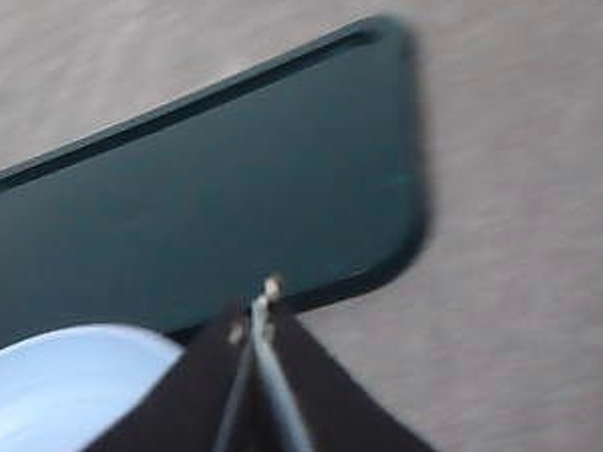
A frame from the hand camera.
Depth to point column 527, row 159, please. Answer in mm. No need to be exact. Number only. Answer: 311
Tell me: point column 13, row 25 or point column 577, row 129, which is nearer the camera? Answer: point column 577, row 129
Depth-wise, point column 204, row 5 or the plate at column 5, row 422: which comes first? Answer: plate at column 5, row 422
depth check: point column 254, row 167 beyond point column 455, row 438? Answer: yes
